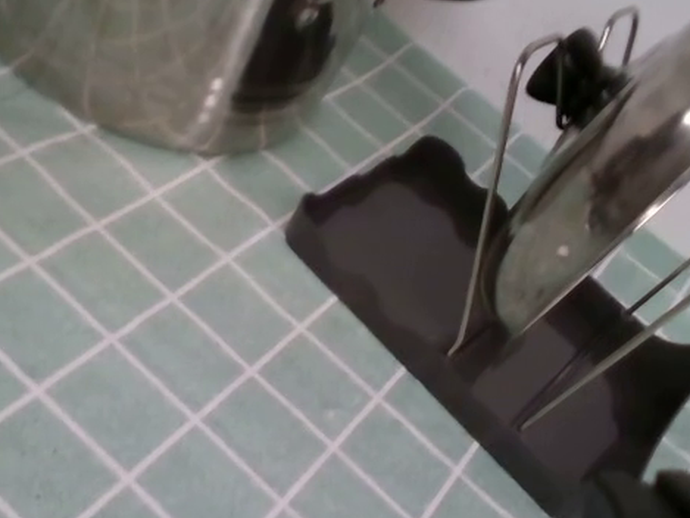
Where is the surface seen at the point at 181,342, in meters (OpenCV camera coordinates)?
(-0.070, 0.035, 0.376)

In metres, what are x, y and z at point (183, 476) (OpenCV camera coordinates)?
(-0.062, 0.083, 0.336)

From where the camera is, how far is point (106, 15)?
39.3 cm

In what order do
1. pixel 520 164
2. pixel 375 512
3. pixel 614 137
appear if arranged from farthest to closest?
pixel 520 164, pixel 375 512, pixel 614 137

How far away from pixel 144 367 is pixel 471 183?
262 mm

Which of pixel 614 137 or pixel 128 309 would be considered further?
pixel 128 309

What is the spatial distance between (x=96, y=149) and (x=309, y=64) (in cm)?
11.4

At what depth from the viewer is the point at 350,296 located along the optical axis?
0.435m

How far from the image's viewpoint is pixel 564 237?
0.326 meters

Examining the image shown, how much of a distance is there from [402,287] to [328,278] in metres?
0.049

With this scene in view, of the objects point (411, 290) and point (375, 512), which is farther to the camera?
point (411, 290)

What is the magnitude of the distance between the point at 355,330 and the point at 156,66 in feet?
0.505

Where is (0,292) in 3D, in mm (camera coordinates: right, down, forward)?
(-137, 13, 350)

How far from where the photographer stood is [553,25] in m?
0.610

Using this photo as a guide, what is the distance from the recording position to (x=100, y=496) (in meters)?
0.315

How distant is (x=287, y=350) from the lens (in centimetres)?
40.1

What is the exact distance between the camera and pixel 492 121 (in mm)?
623

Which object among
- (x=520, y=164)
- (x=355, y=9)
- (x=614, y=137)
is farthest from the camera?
(x=520, y=164)

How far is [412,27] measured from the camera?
655 mm

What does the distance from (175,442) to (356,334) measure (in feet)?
0.383

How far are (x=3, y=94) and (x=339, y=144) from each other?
0.189 meters

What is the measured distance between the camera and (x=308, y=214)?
0.457 meters

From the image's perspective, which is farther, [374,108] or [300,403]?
[374,108]
